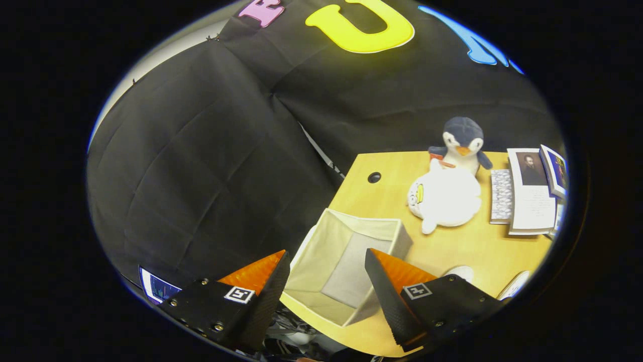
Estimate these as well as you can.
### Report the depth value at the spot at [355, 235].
around 45.6 cm

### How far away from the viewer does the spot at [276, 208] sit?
around 89.0 cm

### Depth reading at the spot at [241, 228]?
around 76.1 cm

